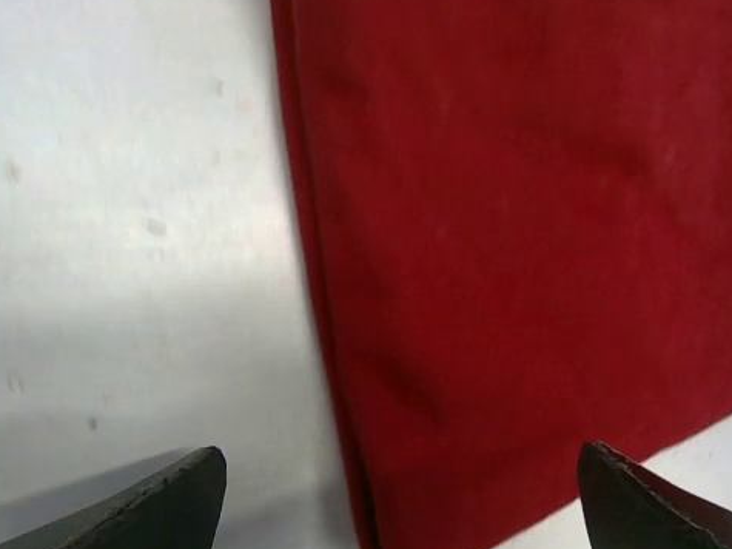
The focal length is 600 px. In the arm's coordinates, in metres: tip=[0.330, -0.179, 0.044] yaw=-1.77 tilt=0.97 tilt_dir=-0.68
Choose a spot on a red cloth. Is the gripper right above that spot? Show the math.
Red cloth: pixel (523, 156)
Spot straight below the gripper: (340, 434)
Error right in the image ≈ 0.064 m
Error up in the image ≈ 0.091 m
Image right, in the arm's axes = (cos(yaw), sin(yaw)) = (cos(-1.77), sin(-1.77)) = (-0.198, -0.980)
Image up, in the arm's axes = (-sin(yaw), cos(yaw)) = (0.980, -0.198)
Move = error right × image right + error up × image up = 0.064 × (-0.198, -0.980) + 0.091 × (0.980, -0.198) = (0.077, -0.081) m
New position = tip + move = (0.330, -0.179) + (0.077, -0.081) = (0.407, -0.260) m
Distance to move = √(0.077² + (-0.081)²) = 0.112 m
Lined up (within 0.02 m)? 0.112 ≥ 0.02, so no
